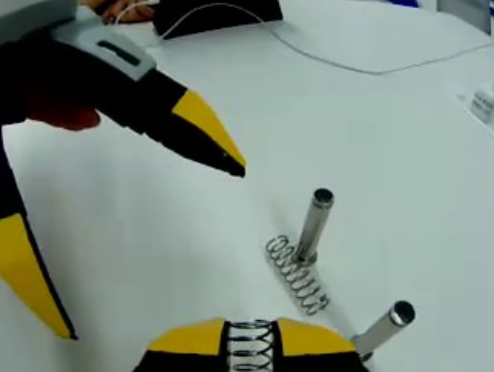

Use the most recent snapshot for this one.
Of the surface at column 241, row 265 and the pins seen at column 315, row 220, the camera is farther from the surface at column 241, row 265.
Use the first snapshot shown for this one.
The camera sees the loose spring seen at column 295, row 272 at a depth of 8 in.
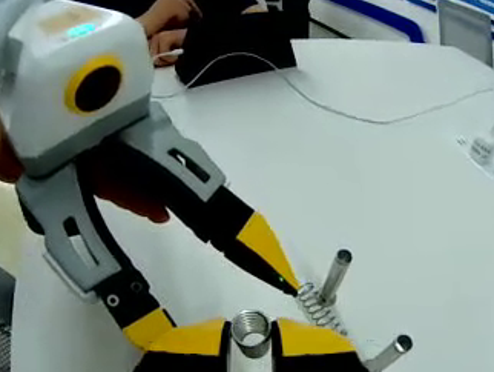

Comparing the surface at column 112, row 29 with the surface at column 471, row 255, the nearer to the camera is the surface at column 112, row 29.
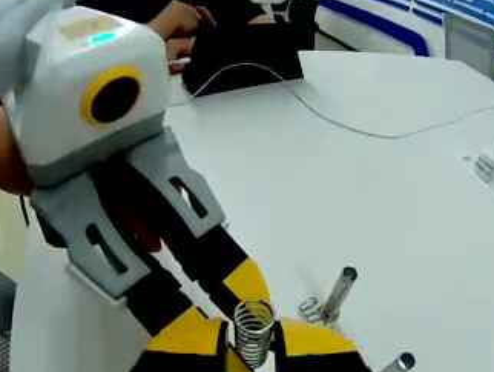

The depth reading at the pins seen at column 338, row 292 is 8 in.
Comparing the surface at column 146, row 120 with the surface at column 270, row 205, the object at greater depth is the surface at column 270, row 205.
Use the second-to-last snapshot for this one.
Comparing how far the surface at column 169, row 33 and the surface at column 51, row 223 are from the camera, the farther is the surface at column 169, row 33.
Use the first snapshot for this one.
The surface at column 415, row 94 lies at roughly 14 in from the camera.
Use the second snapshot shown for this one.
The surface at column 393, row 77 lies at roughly 23 in from the camera.
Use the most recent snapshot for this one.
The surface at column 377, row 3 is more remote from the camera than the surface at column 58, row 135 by 101 in.
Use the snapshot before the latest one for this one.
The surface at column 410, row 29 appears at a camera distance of 93 in.
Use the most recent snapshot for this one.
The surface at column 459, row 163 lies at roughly 16 in from the camera.
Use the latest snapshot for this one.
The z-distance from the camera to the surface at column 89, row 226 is 5 in.
